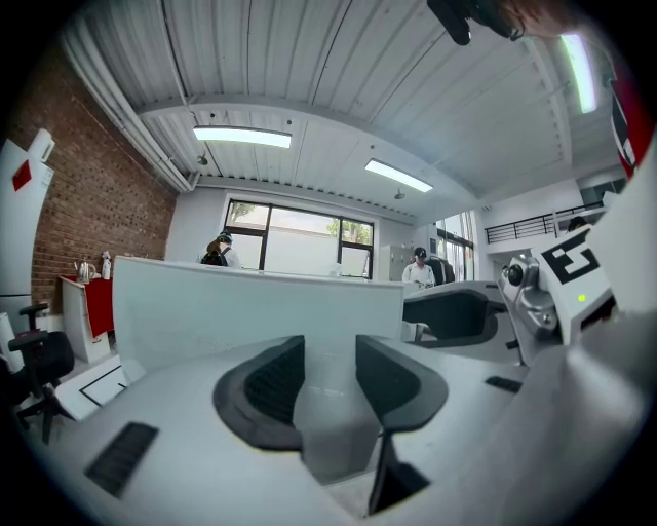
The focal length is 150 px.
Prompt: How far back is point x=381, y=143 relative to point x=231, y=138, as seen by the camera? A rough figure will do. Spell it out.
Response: twenty-six centimetres

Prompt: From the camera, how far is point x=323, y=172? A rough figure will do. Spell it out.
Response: two hundred fifty-four centimetres

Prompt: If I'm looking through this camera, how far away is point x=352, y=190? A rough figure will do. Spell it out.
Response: three hundred nine centimetres

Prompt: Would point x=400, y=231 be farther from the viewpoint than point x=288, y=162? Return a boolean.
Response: true

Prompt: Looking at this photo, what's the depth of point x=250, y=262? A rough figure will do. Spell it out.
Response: two hundred ninety-five centimetres

